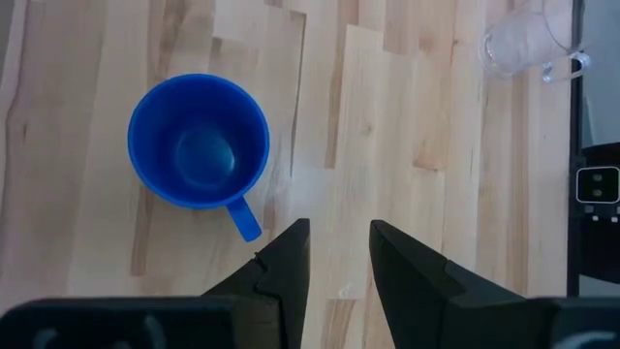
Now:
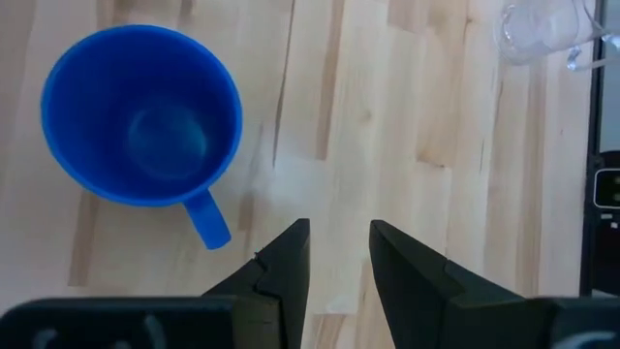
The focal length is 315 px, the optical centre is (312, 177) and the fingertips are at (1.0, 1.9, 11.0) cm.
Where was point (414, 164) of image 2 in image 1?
[410, 169]
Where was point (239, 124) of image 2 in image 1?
[267, 146]
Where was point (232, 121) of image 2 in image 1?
[261, 144]
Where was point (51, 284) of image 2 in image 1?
[116, 274]
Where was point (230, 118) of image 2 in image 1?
[258, 141]
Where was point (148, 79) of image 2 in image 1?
[192, 109]
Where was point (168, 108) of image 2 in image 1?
[205, 130]
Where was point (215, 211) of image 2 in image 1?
[249, 213]
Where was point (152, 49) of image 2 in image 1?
[199, 89]
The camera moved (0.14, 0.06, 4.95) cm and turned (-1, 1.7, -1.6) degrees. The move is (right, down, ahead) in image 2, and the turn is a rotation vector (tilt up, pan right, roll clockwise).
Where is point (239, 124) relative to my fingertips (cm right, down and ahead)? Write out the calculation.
Same point in image 1: (267, 146)
Lens distortion: small
With the camera's turn undone = (267, 146) rotated by (1, -1.7, 1.6) degrees = (258, 139)
Parallax in x = 258 - 239 = 19 px
Pixels from centre = 258 - 312 = -54 px
Depth = (focal length * move right - pixels from centre * move ahead) / parallax = (315 * 0.14 - (-54) * 4.95) / 19 = (44.1 - (-267.3)) / 19 = 311.4 / 19 = 16.4 cm
Right of the camera = (x - centre x) * depth / focal length = (239 - 312) * 16.4 / 315 = -3.8 cm
Down from the camera = (y - centre y) * depth / focal length = (124 - 177) * 16.4 / 315 = -2.8 cm
From the fingertips = (right, down, depth) - fingertips = (-3.8, -2.8, 16.4) - (1.0, 1.9, 11.0) = (-4.8, -4.7, 5.4) cm
Would closing now pinch that exact spot? no
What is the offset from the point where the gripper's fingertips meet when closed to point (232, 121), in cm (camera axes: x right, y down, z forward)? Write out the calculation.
Same point in image 1: (261, 144)
Lens distortion: small
With the camera's turn undone = (261, 144) rotated by (1, -1.7, 1.6) degrees = (252, 137)
Parallax in x = 252 - 232 = 20 px
Pixels from centre = 252 - 312 = -60 px
Depth = (focal length * move right - pixels from centre * move ahead) / parallax = (315 * 0.14 - (-60) * 4.95) / 20 = (44.1 - (-297)) / 20 = 341.1 / 20 = 17.1 cm
Right of the camera = (x - centre x) * depth / focal length = (232 - 312) * 17.1 / 315 = -4.3 cm
Down from the camera = (y - centre y) * depth / focal length = (121 - 177) * 17.1 / 315 = -3.0 cm
From the fingertips = (right, down, depth) - fingertips = (-4.3, -3.0, 17.1) - (1.0, 1.9, 11.0) = (-5.3, -4.9, 6.1) cm
Would closing now pinch that exact spot? no
